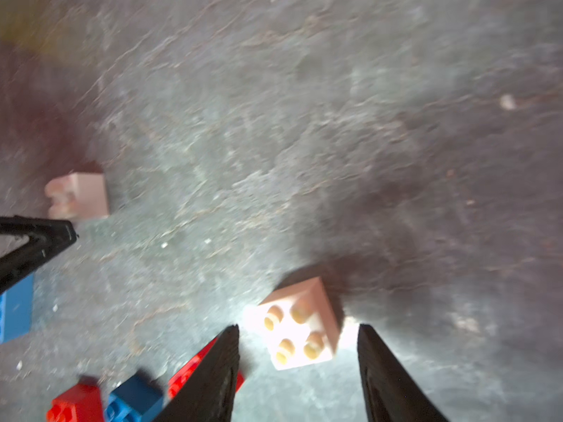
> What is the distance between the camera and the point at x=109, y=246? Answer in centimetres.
19.8 centimeters
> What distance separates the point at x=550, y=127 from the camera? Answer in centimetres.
8.6 centimeters
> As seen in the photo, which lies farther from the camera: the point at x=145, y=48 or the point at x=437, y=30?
the point at x=145, y=48
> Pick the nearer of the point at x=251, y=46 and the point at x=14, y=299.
the point at x=251, y=46
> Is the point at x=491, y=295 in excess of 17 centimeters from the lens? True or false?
false
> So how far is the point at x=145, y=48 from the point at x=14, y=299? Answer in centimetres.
25.5 centimeters
